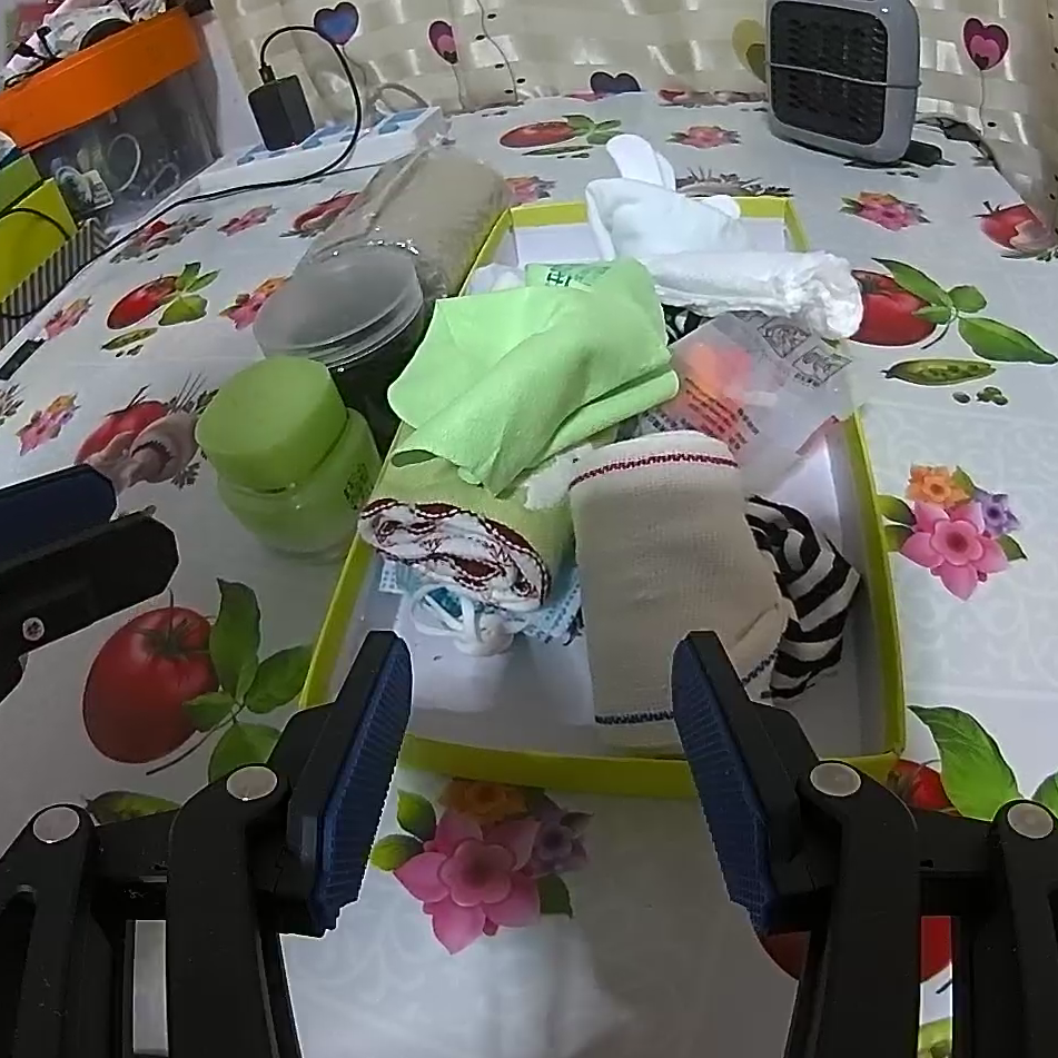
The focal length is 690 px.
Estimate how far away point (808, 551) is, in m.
0.174
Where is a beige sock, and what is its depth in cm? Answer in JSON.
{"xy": [672, 562], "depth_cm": 14.8}
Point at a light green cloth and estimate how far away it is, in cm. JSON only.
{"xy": [512, 376], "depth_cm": 16.2}
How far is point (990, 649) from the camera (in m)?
0.171
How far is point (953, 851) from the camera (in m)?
0.062
